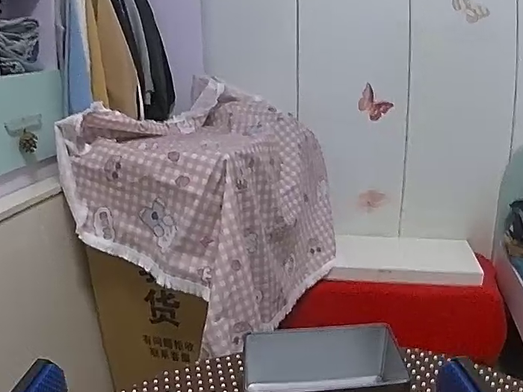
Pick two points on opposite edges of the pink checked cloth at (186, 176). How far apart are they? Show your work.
True span ~ 77.9 cm
Edge pixels: (118, 112), (307, 290)
Apparent span = sqrt((307 - 118)**2 + (290 - 112)**2) = 260 px
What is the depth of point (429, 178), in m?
1.631
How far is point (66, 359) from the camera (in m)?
1.154
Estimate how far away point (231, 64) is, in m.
1.649
